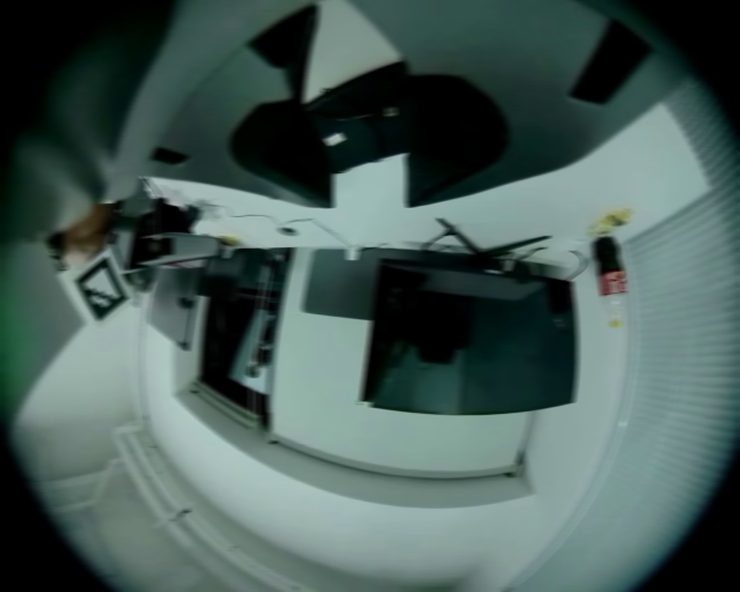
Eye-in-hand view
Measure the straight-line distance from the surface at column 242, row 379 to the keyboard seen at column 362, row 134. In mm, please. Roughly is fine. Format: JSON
{"result_mm": 1388}

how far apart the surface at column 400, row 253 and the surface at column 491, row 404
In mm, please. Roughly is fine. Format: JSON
{"result_mm": 512}

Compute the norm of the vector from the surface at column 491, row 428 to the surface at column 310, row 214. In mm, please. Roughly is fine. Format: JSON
{"result_mm": 1101}

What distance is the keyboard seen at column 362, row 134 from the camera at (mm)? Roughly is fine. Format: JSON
{"result_mm": 199}

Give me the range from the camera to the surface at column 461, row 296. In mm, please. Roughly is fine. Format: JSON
{"result_mm": 407}

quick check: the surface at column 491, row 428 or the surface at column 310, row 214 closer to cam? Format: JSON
{"result": "surface at column 310, row 214"}

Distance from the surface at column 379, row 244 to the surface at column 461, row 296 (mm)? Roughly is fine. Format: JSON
{"result_mm": 317}

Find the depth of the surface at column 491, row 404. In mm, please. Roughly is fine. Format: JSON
{"result_mm": 329}

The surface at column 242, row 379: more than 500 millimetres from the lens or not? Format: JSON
{"result": true}

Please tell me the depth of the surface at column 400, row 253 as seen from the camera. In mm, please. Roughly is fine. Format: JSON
{"result_mm": 583}

